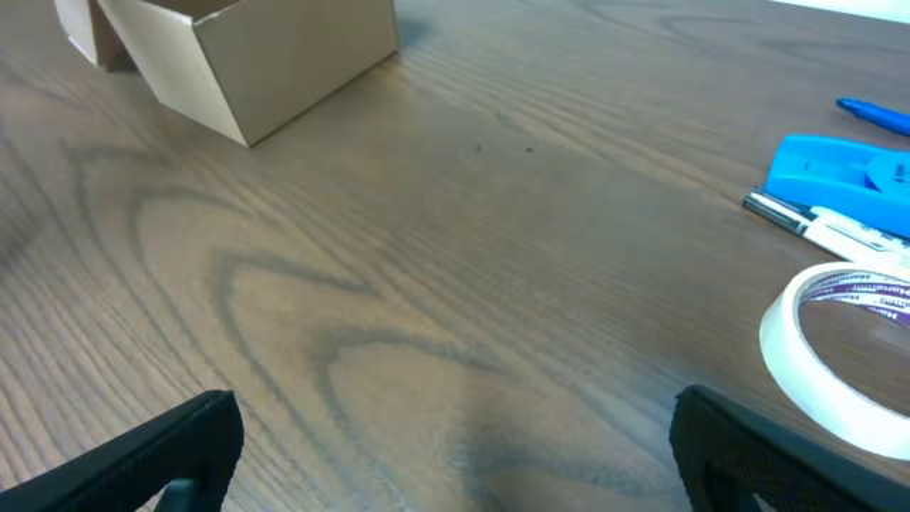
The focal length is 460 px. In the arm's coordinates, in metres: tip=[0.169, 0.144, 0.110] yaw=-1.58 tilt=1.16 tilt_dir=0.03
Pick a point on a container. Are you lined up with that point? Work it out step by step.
Container: pixel (256, 51)
Spot straight below the gripper: below the image
Error right in the image ≈ -0.148 m
Error up in the image ≈ 0.292 m
Image right, in the arm's axes = (cos(yaw), sin(yaw)) = (cos(-1.58), sin(-1.58)) = (-0.009, -1.000)
Image up, in the arm's axes = (-sin(yaw), cos(yaw)) = (1.000, -0.009)
Move = error right × image right + error up × image up = -0.148 × (-0.009, -1.000) + 0.292 × (1.000, -0.009) = (0.293, 0.145) m
Target = tip + move = (0.169, 0.144) + (0.293, 0.145) = (0.462, 0.289) m
Length of the move = √(0.293² + 0.145²) = 0.327 m
Lined up (within 0.02 m)? 0.327 ≥ 0.02, so no
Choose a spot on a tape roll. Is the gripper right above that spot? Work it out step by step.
Tape roll: pixel (839, 354)
Spot straight below the gripper: below the image
Error right in the image ≈ 0.183 m
Error up in the image ≈ 0.080 m
Image right, in the arm's axes = (cos(yaw), sin(yaw)) = (cos(-1.58), sin(-1.58)) = (-0.009, -1.000)
Image up, in the arm's axes = (-sin(yaw), cos(yaw)) = (1.000, -0.009)
Move = error right × image right + error up × image up = 0.183 × (-0.009, -1.000) + 0.080 × (1.000, -0.009) = (0.078, -0.184) m
Target = tip + move = (0.169, 0.144) + (0.078, -0.184) = (0.247, -0.040) m
Length of the move = √(0.078² + (-0.184)²) = 0.200 m
Lined up (within 0.02 m)? 0.200 ≥ 0.02, so no
